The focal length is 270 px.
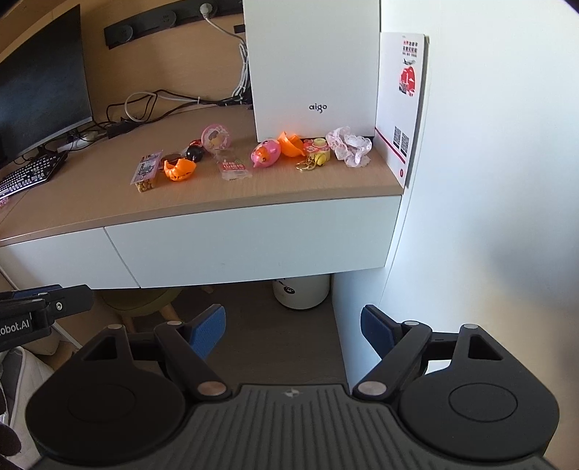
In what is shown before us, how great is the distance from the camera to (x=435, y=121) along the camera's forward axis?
242mm

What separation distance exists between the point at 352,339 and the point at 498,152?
71.9 cm

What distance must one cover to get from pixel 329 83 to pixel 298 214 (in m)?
0.21

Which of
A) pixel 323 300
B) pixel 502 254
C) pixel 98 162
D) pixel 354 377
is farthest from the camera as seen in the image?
pixel 323 300

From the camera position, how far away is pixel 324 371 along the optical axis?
880 millimetres

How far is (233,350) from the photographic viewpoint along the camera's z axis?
952mm

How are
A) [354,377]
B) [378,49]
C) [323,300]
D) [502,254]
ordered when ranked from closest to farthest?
[502,254] < [378,49] < [354,377] < [323,300]

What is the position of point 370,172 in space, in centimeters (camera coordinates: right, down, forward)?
(11.6, -9.1, 37.1)

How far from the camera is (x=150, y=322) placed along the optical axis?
1027 mm

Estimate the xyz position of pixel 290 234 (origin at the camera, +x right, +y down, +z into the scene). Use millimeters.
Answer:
(1, 0, 391)

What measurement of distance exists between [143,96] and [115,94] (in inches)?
4.33

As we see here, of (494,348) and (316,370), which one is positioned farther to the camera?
(316,370)

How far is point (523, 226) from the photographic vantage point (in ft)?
0.46

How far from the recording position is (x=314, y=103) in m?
0.39

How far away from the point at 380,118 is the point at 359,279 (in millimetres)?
387

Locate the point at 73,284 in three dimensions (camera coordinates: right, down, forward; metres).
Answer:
(-0.463, 0.098, 0.434)

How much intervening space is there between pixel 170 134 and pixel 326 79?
0.41 metres

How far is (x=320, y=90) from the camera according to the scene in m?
0.38

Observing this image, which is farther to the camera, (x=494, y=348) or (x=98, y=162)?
(x=98, y=162)

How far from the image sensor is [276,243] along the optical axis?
400 mm

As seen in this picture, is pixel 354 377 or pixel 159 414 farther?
pixel 354 377

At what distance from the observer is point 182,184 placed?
0.38 metres
